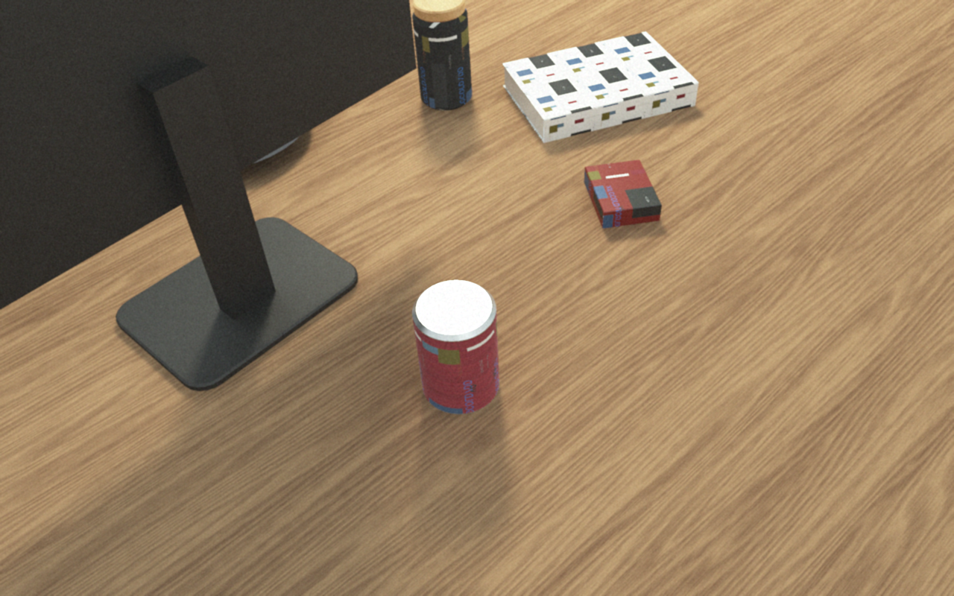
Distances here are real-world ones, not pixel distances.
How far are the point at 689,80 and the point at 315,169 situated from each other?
0.50 metres

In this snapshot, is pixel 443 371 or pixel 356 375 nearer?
pixel 443 371

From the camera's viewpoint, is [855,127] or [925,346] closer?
[925,346]

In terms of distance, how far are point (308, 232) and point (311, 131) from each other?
211 mm

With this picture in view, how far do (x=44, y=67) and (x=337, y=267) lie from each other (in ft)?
1.20

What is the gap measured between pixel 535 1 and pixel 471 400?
32.87 inches

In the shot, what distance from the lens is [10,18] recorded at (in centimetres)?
61.8

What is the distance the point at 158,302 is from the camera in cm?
91.5

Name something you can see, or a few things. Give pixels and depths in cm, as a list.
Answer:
- book [598,86]: 113.1 cm
- box [621,194]: 98.6 cm

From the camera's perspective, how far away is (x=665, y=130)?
3.652 feet

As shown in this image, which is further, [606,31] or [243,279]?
[606,31]

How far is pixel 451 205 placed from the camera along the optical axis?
1.02 m

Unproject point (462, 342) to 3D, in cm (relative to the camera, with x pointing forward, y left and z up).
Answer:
(72.9, 1.2, -3.8)

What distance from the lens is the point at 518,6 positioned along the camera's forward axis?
1.38 metres

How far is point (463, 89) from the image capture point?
1.15m

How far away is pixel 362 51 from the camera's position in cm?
88.9

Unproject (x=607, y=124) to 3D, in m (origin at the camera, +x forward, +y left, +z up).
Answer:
(1.121, -0.171, 0.228)

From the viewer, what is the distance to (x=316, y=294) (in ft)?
2.99
